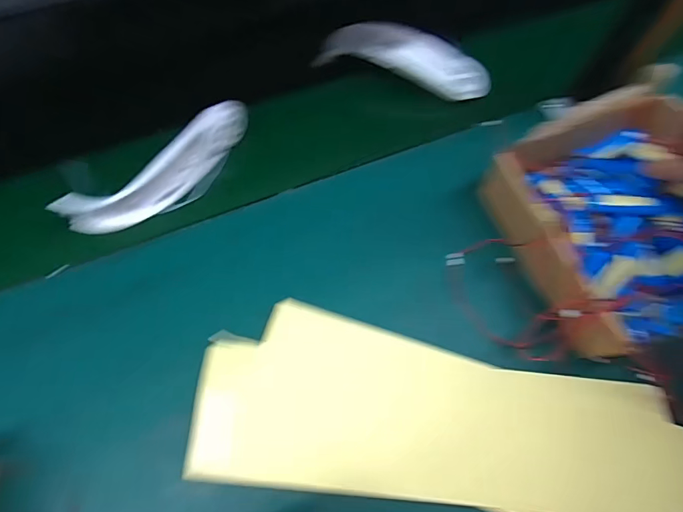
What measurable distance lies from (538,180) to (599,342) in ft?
0.61

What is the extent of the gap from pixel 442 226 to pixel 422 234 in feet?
0.08

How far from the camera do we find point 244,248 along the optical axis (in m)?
0.47

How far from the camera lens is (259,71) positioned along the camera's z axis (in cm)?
80.7

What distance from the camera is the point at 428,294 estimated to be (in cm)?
43.9

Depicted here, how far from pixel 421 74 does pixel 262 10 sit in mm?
406

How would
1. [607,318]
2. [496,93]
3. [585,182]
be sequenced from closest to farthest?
[607,318]
[585,182]
[496,93]

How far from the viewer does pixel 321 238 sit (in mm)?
479

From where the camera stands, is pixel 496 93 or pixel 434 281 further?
pixel 496 93

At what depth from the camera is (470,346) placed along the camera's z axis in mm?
403

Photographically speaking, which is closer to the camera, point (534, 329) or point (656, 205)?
point (534, 329)

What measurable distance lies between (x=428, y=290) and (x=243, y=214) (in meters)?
0.21

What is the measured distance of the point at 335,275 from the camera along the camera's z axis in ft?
1.55

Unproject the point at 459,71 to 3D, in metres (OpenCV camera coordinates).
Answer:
(0.140, -0.219, 0.506)

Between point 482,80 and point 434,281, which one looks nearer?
point 434,281

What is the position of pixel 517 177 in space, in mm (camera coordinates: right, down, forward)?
(161, -72, 392)

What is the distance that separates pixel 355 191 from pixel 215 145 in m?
0.16

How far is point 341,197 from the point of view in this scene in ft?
1.58

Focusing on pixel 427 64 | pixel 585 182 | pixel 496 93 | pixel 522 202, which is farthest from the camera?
pixel 496 93

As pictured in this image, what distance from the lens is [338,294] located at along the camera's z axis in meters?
0.47

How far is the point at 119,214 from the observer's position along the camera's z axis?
448 millimetres

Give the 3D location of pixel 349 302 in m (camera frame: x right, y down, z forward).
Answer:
(0.009, 0.050, 0.465)

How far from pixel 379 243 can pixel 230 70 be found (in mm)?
524
